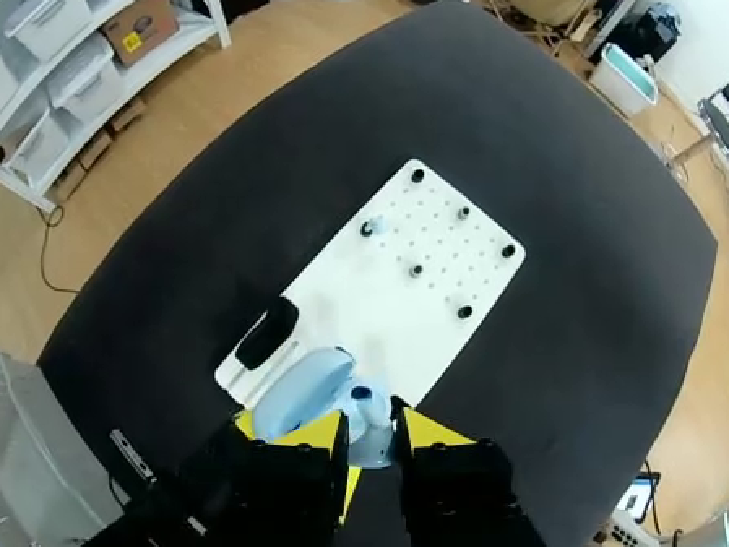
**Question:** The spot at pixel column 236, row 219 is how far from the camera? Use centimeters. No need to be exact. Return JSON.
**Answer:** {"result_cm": 33}

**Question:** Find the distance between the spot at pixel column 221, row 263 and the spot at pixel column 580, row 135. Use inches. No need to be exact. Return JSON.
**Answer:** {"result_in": 19}

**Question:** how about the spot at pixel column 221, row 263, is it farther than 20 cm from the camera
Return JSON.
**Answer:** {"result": true}

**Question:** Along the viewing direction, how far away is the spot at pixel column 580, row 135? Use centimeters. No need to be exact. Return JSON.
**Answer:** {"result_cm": 39}

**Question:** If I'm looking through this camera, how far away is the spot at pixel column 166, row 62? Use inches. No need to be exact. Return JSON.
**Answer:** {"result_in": 44}

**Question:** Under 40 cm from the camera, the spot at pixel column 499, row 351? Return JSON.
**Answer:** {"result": true}

